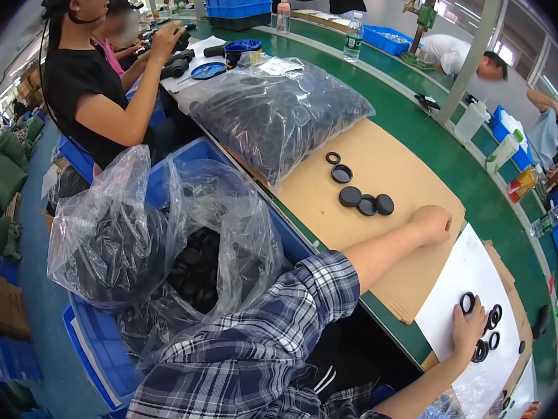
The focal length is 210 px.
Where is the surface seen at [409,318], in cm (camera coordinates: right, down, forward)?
(22.5, 18.6, 28.1)

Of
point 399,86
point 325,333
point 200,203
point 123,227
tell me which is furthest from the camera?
point 399,86

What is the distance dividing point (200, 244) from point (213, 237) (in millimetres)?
39

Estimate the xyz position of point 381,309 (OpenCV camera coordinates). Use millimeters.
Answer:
(169, 163, 294)

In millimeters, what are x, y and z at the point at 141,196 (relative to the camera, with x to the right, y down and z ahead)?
(-263, -25, 350)

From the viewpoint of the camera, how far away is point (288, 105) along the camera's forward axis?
1.095ft

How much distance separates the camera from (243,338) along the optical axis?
0.561ft

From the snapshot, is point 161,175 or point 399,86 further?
point 399,86

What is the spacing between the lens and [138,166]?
0.381 meters

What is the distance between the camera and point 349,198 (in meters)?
0.371

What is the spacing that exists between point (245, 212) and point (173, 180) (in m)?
0.187

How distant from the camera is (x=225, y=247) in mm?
441

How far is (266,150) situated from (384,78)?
0.679 meters

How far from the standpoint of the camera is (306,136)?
352 millimetres

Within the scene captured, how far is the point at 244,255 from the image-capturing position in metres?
0.403

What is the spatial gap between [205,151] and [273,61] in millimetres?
280

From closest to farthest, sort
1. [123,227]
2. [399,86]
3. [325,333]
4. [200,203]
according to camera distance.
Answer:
[123,227] < [325,333] < [200,203] < [399,86]

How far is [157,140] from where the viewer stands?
2.233 feet

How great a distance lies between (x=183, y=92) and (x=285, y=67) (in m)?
0.272

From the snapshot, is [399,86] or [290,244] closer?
[290,244]

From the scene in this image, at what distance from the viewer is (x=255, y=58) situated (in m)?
0.534

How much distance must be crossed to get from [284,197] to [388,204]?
197mm
